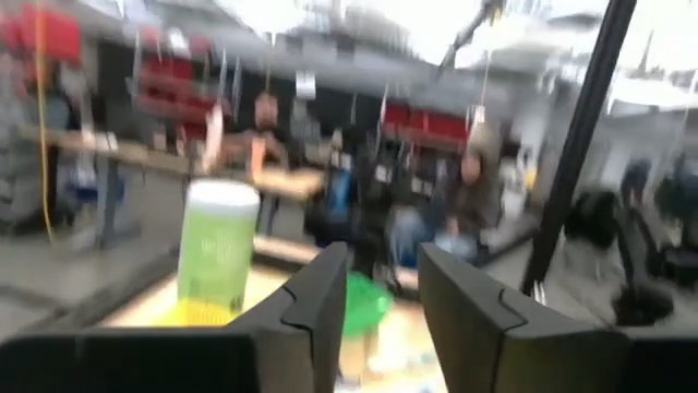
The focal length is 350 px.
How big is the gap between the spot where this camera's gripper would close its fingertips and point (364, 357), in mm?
506

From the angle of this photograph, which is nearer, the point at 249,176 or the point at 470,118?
the point at 249,176

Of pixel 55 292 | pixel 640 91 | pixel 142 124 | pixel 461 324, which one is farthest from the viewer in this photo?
pixel 640 91

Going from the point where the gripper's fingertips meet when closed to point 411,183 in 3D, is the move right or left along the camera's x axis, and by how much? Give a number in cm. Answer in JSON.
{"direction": "right", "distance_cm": 8.4}

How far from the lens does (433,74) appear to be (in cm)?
389.2

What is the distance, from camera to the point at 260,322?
62 mm

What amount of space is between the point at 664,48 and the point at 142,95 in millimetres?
4813

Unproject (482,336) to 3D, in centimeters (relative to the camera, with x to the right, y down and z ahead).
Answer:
(2.4, 2.5, 6.5)

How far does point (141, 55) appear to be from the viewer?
3742mm

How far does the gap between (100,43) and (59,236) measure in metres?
1.98

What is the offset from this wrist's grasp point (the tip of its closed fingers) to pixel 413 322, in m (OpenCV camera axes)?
(0.114, 0.226, 0.594)

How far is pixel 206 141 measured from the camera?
96.75 inches

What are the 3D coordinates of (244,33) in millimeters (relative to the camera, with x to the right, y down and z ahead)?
(-1192, -1854, 3910)

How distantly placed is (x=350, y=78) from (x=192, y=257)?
12.291 feet

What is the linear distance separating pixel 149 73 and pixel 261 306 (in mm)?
4502

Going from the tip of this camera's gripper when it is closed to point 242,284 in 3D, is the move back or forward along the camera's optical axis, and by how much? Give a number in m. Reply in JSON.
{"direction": "forward", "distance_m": 0.459}

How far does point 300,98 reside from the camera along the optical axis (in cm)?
400.8

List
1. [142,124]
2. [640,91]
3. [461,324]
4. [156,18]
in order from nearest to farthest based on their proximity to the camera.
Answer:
[461,324] < [142,124] < [640,91] < [156,18]

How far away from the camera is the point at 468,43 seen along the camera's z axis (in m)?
3.46

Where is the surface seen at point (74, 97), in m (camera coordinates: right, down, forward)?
(-1.785, -0.657, 2.249)

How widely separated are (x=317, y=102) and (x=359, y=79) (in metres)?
0.53

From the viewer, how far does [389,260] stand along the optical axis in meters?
0.80

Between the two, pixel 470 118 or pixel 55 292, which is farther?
pixel 470 118

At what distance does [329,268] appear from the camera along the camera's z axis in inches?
3.44

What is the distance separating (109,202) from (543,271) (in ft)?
9.80

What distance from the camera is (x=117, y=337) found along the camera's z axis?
0.04 meters
